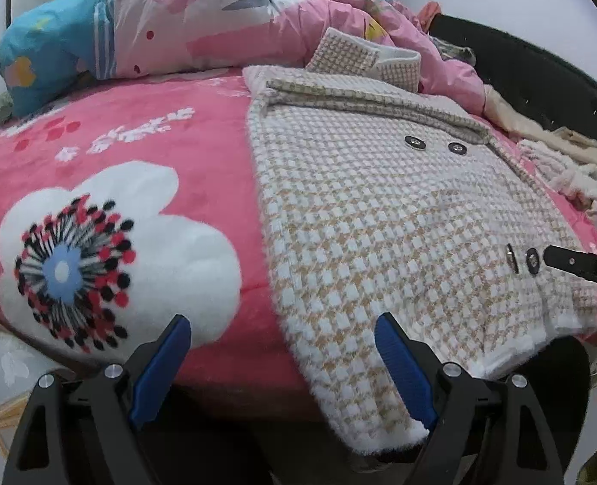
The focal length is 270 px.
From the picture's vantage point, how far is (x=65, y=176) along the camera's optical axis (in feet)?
0.60

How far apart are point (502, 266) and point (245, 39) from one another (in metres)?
0.56

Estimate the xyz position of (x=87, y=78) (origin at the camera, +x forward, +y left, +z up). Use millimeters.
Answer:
(421, 544, 441)

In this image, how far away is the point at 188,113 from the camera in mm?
284

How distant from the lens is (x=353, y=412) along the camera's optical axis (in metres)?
0.13

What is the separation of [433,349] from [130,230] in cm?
22.5

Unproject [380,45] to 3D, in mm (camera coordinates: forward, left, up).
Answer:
(424, -178, 415)

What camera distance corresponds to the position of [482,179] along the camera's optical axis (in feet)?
0.81

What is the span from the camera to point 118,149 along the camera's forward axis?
0.22 meters

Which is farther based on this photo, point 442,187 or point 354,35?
point 354,35

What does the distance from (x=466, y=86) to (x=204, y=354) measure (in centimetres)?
77.3

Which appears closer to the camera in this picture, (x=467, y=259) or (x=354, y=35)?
(x=467, y=259)

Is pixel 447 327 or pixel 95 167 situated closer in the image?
pixel 447 327

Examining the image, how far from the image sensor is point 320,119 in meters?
0.29

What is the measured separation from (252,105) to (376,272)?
24.1 cm

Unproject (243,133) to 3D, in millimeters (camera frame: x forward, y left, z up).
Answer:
(258, 56, 115)

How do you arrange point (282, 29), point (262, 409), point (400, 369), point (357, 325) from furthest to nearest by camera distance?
point (282, 29) → point (262, 409) → point (357, 325) → point (400, 369)

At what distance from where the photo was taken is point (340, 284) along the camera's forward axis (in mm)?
149

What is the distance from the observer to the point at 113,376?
5.9cm

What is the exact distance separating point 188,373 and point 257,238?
109mm

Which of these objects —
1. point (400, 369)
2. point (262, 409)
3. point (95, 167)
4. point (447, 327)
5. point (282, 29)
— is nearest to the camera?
point (400, 369)

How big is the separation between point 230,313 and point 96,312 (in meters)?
0.10

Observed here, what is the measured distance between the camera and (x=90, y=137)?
0.795 ft
